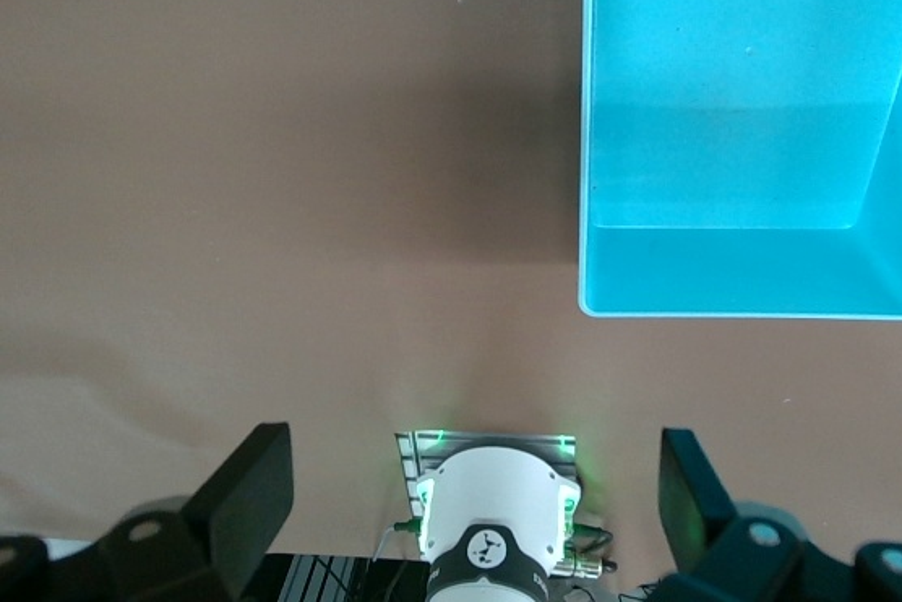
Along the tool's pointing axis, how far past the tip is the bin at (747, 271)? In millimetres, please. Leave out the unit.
308
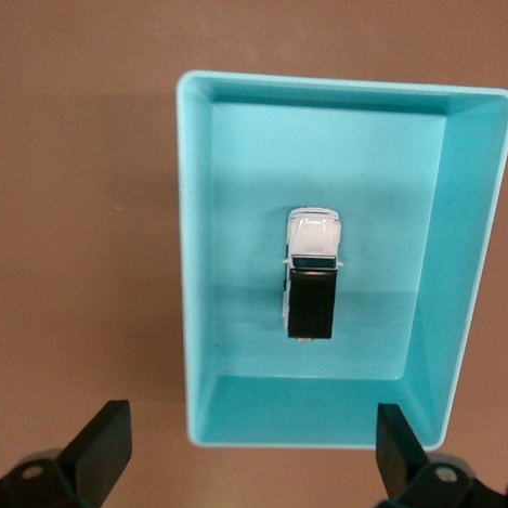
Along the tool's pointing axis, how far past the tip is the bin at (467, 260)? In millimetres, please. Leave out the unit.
192
